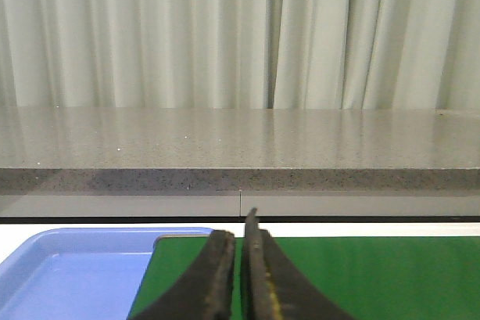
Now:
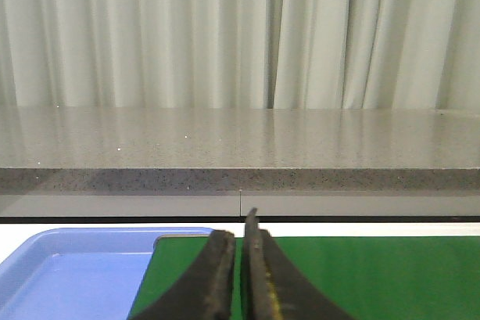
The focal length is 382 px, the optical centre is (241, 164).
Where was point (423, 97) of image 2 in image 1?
[423, 97]
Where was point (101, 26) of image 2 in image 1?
[101, 26]
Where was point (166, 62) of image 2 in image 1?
[165, 62]
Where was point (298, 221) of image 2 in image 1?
[298, 221]
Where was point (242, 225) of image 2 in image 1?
[242, 225]
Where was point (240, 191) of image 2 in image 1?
[240, 191]
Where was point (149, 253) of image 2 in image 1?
[149, 254]
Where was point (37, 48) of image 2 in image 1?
[37, 48]
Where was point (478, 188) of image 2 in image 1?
[478, 189]
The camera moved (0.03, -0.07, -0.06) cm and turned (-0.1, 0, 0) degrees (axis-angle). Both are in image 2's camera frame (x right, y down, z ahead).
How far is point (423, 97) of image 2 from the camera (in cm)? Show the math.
Same point in image 1: (423, 97)
Lens distortion: small
Corrected for the turn = (423, 97) rotated by (0.1, 0, 0) degrees = (423, 96)
Parallax in y = 96 - 97 = -1 px, too small to triangulate
Estimated depth ≈ 117.3 cm
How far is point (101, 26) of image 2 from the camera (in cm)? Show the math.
Same point in image 1: (101, 26)
Lens distortion: small
Corrected for the turn = (101, 26) rotated by (0.1, 0, 0) degrees = (101, 25)
Parallax in y = 25 - 26 = -1 px, too small to triangulate
Estimated depth ≈ 106.7 cm
